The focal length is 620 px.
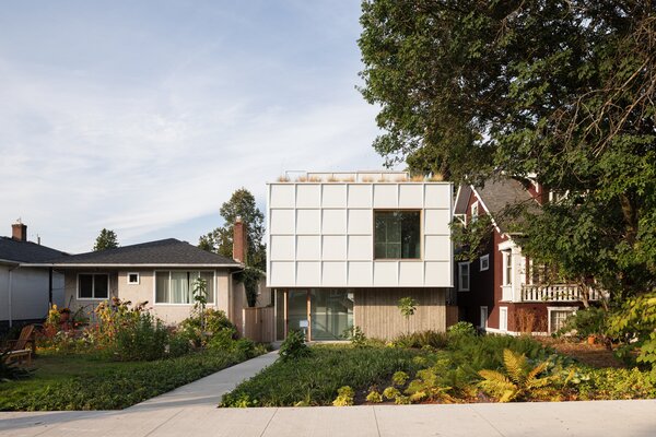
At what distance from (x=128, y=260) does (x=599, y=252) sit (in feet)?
60.3

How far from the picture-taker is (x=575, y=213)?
45.1 ft

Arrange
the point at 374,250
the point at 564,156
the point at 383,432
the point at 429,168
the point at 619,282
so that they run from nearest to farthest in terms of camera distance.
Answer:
the point at 383,432, the point at 564,156, the point at 619,282, the point at 374,250, the point at 429,168

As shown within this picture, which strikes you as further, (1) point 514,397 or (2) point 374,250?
(2) point 374,250

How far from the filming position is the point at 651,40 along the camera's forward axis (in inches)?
458

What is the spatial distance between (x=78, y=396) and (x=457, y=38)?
1043cm

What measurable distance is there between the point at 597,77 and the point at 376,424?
9657mm

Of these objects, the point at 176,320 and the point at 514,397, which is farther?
the point at 176,320

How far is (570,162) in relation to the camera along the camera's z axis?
1206 centimetres

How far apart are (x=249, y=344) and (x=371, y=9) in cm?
1048

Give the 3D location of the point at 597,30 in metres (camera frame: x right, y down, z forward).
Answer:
(6.04, -4.23, 13.80)

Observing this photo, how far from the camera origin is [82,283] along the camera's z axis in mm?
25594

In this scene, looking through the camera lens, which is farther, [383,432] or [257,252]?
[257,252]

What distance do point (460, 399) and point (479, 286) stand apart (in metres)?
20.4

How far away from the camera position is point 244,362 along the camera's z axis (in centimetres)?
1703

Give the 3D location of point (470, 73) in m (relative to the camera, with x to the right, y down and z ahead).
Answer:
(3.46, -3.51, 14.93)

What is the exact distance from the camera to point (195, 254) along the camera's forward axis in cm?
2609

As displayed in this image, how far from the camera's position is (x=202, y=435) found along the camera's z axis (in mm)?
7496

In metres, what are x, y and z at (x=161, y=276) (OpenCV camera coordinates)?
(-6.87, 2.41, 25.38)

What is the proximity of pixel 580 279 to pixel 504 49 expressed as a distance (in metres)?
9.84

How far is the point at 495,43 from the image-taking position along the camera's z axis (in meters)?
13.7

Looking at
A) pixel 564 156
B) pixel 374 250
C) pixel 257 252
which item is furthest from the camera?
pixel 257 252

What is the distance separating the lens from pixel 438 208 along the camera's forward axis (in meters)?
23.6
